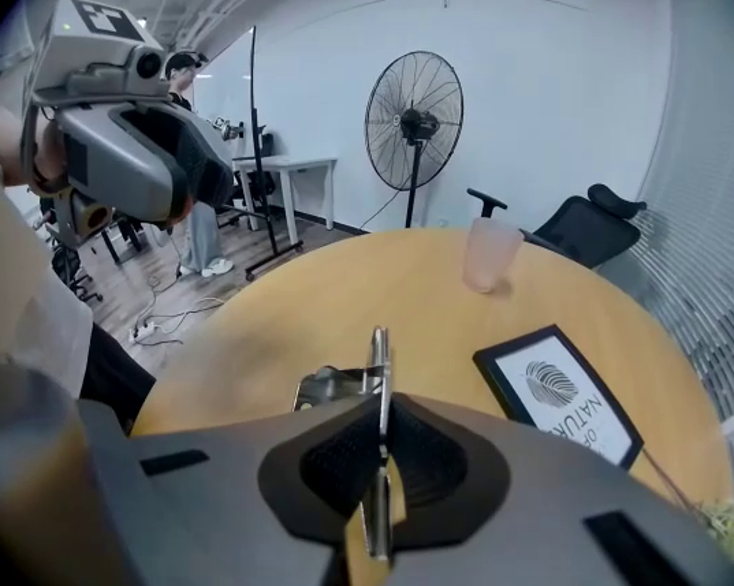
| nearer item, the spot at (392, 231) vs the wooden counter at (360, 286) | The wooden counter at (360, 286). |
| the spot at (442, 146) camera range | 952 mm. |
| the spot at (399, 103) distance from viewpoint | 898 mm. |
